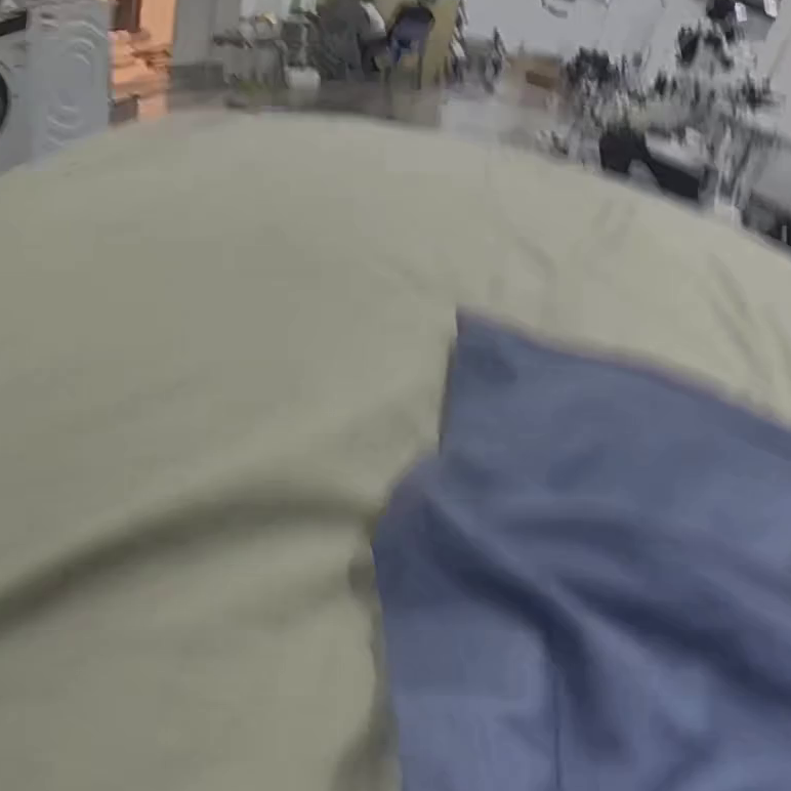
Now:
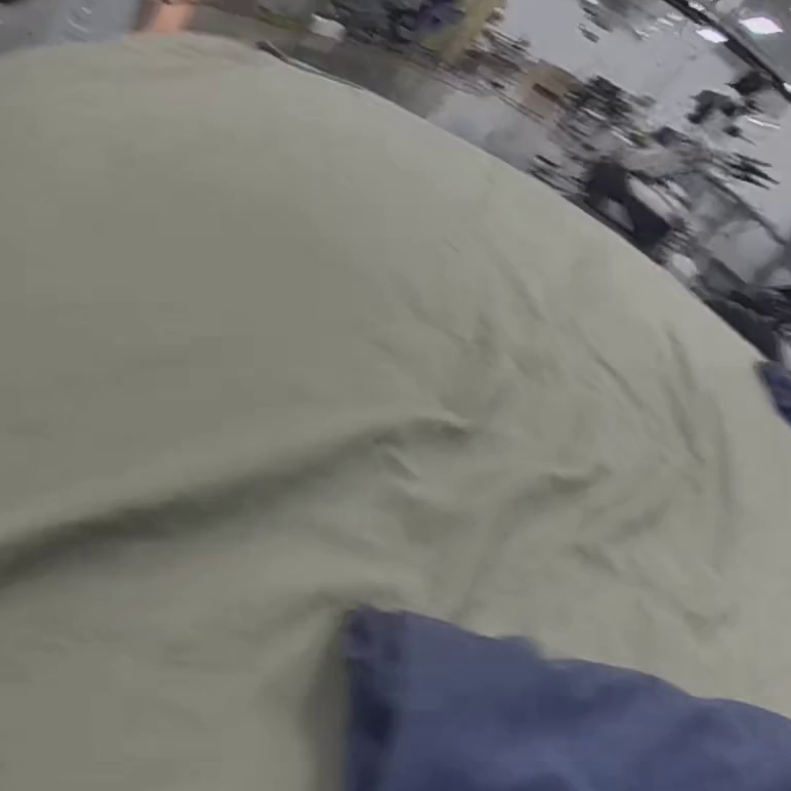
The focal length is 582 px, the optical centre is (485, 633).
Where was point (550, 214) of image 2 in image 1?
[562, 183]
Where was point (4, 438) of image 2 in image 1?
[36, 490]
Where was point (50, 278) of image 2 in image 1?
[65, 350]
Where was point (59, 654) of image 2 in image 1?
[98, 664]
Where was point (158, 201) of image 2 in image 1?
[157, 262]
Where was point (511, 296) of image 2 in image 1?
[530, 261]
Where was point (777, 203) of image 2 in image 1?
out of view
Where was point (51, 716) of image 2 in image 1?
[92, 721]
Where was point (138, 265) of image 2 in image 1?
[145, 319]
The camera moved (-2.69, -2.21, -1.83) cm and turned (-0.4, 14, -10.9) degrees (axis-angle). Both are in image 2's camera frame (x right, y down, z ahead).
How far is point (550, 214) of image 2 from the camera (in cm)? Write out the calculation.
Match in image 1: (562, 183)
Lens distortion: too large to triangulate
Depth by eye ≈ 65.8 cm
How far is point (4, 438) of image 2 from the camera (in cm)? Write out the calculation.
Match in image 1: (36, 490)
Lens distortion: too large to triangulate
Depth by eye ≈ 14.1 cm
